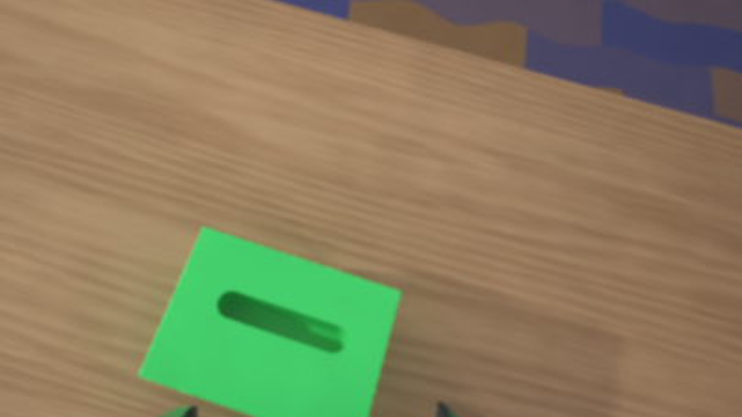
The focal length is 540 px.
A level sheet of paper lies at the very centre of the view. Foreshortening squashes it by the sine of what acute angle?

Around 66°.

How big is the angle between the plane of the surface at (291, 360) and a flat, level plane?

Around 0°.

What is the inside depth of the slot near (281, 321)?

Around 1.3cm.

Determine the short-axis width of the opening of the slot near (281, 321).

Around 0.8cm.

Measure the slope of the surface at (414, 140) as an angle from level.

Around 0°.

